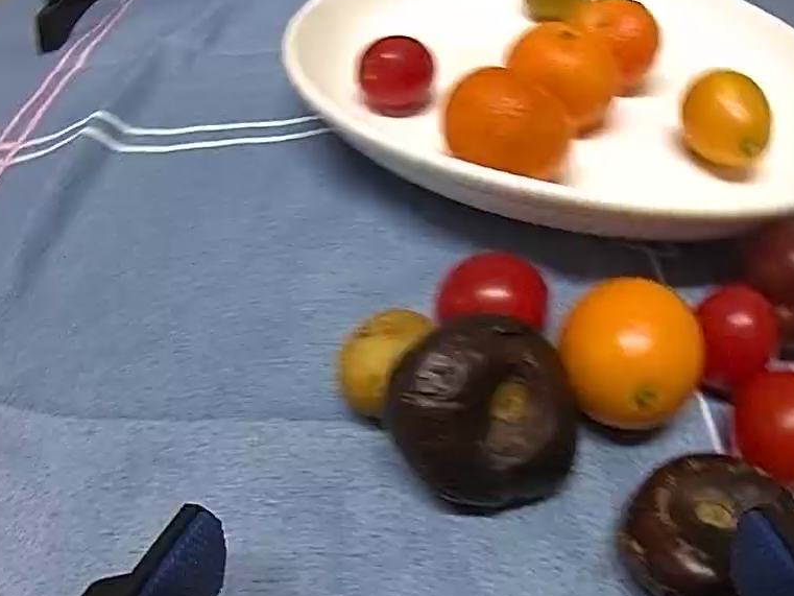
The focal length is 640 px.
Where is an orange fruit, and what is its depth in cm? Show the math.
Pixel: (633, 353)
Edges: (608, 281), (660, 423)
Apparent size = √((660 − 608)² + (423 − 281)²) = 151 px
Actual size ≈ 3.7 cm
Distance = focal length × actual size / apparent size = 640 × 3.7 / 151 = 15.7 cm
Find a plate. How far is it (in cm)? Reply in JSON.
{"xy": [633, 179], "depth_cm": 22.6}
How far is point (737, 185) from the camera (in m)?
0.229
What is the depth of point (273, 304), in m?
0.186
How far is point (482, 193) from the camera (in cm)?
18.3
